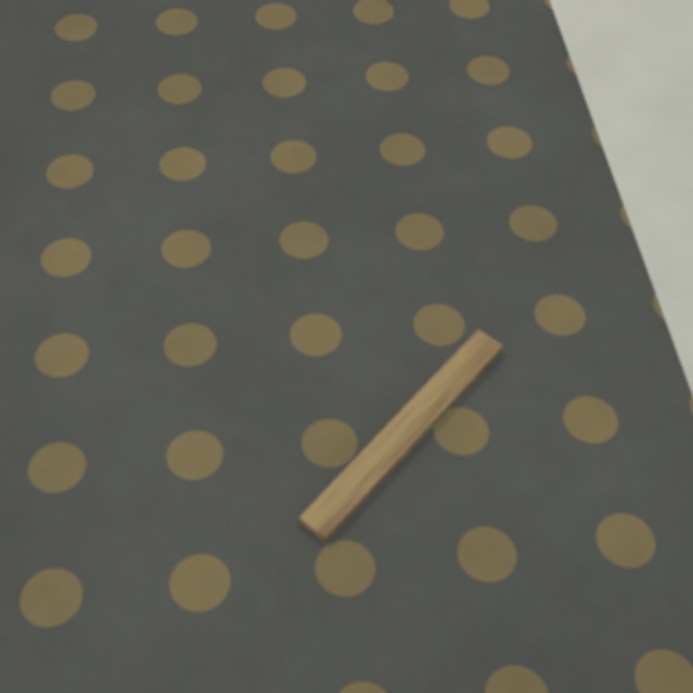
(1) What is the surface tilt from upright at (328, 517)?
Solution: 90°
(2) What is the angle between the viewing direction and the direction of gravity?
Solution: 35°
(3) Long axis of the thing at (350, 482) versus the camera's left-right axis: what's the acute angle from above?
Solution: 50°
